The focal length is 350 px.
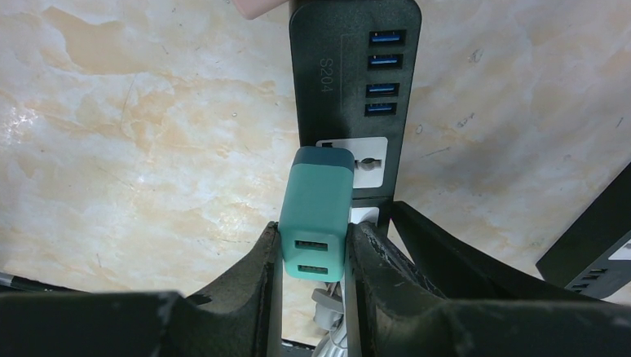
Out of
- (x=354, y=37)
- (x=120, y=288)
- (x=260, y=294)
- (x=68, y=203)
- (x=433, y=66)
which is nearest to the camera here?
(x=260, y=294)

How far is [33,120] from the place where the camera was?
0.607 feet

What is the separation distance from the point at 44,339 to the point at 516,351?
4.1 cm

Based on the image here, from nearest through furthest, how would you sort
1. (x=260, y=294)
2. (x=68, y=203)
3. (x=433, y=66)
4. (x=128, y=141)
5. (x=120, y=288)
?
(x=260, y=294) → (x=433, y=66) → (x=128, y=141) → (x=68, y=203) → (x=120, y=288)

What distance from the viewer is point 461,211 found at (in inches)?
9.88

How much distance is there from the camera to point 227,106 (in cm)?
18.4

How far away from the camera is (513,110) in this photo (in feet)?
0.63

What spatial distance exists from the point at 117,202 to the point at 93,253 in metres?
0.07

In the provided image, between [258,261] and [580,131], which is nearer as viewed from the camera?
[258,261]

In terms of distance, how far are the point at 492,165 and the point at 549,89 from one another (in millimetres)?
55

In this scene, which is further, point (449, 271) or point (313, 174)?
point (449, 271)

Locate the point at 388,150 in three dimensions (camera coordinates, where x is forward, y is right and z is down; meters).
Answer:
(0.169, 0.035, -0.013)

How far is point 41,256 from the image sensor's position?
0.888 feet

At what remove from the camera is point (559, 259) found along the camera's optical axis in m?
0.28

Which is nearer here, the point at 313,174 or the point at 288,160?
the point at 313,174

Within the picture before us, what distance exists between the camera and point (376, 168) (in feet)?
0.58

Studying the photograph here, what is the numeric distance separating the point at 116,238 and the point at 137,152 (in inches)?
3.68

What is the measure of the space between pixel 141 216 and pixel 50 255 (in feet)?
0.32

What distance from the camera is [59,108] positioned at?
0.593 ft

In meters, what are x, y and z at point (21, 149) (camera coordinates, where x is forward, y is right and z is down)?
(0.198, -0.167, -0.017)

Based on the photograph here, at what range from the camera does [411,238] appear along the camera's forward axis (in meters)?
0.20

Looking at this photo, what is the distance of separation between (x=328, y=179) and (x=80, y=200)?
182 millimetres

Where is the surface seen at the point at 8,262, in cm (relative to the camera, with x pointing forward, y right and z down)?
(27.6, -24.4, 6.7)
